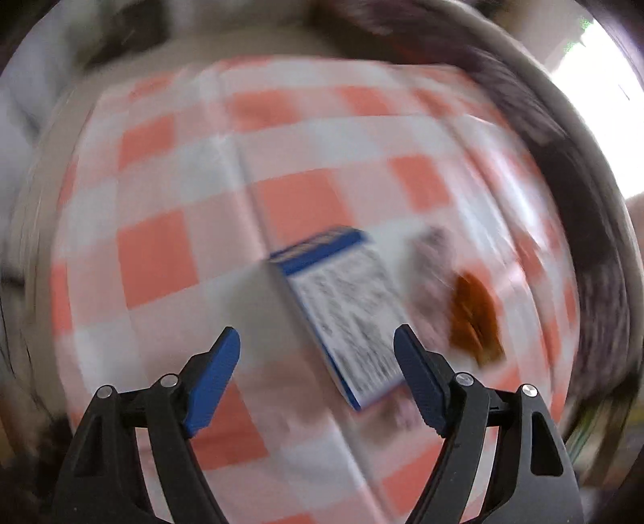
depth from camera for the table at (153, 250)
Measure in centimeters.
13.8 cm
Give the depth of the flat blue-edged packet at (342, 319) relative to the camera. Measure in centimeters.
13.4 cm
How far does the orange scrap at (475, 323) lie from the point of view of this shot? Measure in centimeters.
15.8 cm
How far away from the viewer does pixel (172, 286) sit? Measure in centimeters.
13.5 cm
Would pixel (241, 392) be more than 7 cm from the camera in this shot? (Y/N)
Y
Give the depth of pixel (208, 225) relative to the camera. Measure in centimeters.
15.1 cm
Pixel (259, 362) closer than pixel (486, 121)? (Y/N)
Y
Which is farther away in this picture, pixel (243, 440) or pixel (223, 200)?
Pixel (223, 200)
